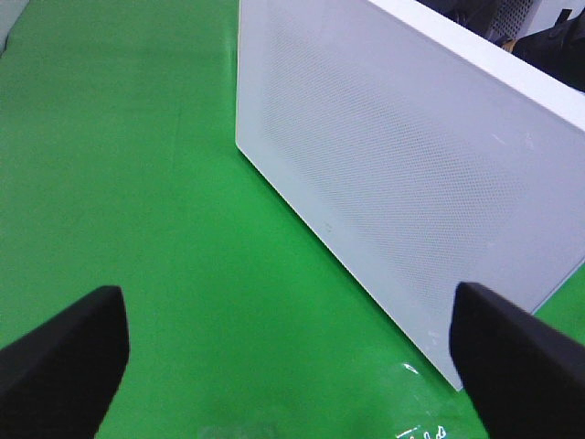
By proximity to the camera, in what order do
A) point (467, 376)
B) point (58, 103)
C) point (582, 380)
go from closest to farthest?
1. point (582, 380)
2. point (467, 376)
3. point (58, 103)

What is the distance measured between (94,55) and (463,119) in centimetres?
57.5

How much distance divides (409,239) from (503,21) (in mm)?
309

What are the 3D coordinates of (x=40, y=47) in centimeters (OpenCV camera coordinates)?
(-36.4, -22.2, 66.3)

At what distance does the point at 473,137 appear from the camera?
0.26 metres

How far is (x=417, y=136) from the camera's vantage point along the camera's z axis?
0.984 feet

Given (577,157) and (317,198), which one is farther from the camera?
(317,198)

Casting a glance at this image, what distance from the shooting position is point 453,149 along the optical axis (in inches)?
11.00

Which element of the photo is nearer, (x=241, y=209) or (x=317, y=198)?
(x=317, y=198)

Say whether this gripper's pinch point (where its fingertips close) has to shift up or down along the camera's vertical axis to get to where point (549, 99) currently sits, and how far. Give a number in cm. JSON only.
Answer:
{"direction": "up", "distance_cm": 8.2}

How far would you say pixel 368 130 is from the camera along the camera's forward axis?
33.6 cm

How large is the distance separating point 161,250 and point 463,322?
374 mm

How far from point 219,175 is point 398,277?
243 millimetres

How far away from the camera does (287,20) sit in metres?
0.37

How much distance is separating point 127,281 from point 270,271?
13.3 cm

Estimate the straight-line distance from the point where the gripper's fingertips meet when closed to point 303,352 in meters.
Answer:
0.29

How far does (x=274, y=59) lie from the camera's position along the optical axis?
40.4 cm

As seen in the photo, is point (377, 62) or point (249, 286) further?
point (249, 286)

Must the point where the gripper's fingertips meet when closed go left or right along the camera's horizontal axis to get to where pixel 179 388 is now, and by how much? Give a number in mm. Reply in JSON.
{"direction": "left", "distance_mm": 88}

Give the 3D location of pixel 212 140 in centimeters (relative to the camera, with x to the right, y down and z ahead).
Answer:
(-9.7, -7.3, 55.9)

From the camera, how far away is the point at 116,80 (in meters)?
0.63

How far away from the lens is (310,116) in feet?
1.29

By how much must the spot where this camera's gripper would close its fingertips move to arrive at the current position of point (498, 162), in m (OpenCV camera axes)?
(0.118, -0.053, 0.137)

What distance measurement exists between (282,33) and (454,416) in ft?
1.12

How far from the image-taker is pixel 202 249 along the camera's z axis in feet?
1.48

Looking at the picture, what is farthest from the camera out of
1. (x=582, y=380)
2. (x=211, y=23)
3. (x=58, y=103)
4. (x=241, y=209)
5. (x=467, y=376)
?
(x=211, y=23)

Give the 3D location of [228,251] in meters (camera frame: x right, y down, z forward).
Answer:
(-0.062, 0.052, 0.451)
